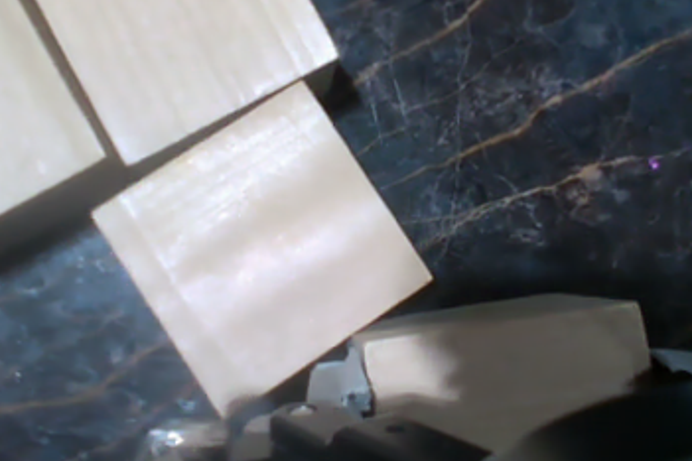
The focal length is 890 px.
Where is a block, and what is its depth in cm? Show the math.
Position in the image: (257, 237)
Endpoints: (158, 316), (365, 180)
Size in pixels = √((365 - 158)² + (316 - 180)²) = 248 px
True size ≈ 5.9 cm
Depth = focal length × true size / size in pixels = 890 × 5.9 / 248 = 21.2 cm
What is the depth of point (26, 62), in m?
0.211
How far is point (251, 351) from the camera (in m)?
0.210
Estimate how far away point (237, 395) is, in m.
0.209
